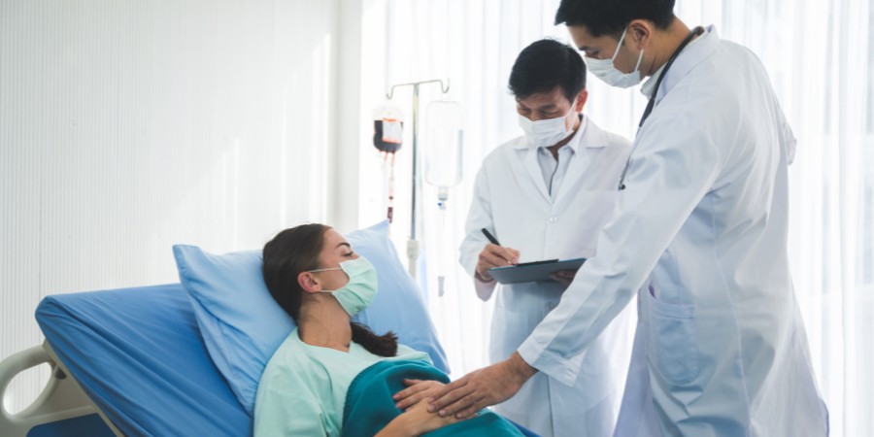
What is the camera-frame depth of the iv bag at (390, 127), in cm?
249.6
